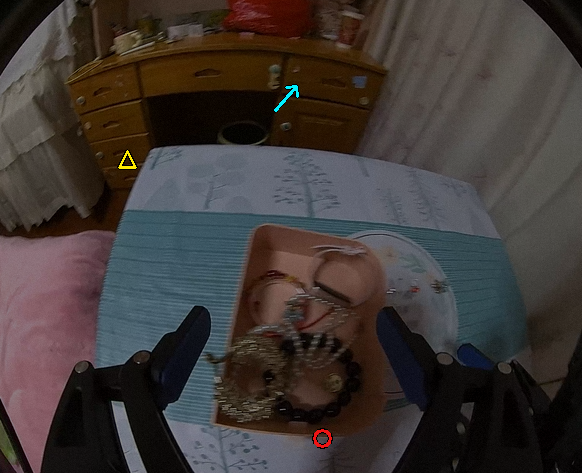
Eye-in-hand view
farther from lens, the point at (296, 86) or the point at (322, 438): point at (296, 86)
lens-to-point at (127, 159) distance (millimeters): 813
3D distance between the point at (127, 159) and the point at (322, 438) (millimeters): 1130
